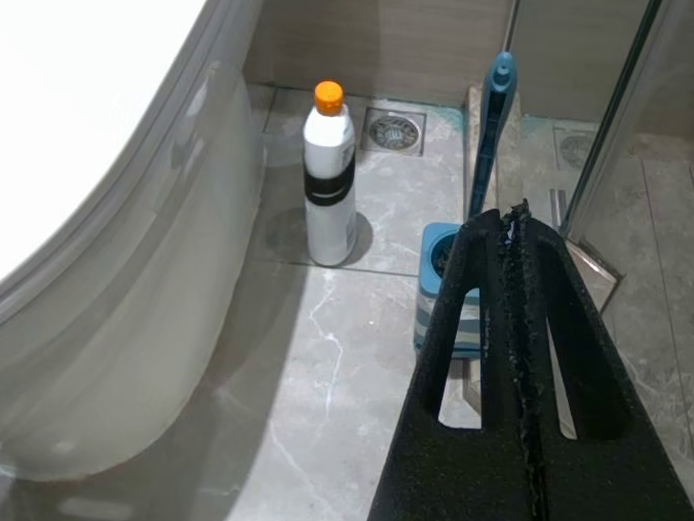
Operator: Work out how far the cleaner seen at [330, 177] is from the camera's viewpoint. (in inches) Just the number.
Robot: 30.7
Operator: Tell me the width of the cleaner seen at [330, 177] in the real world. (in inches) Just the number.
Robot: 2.5
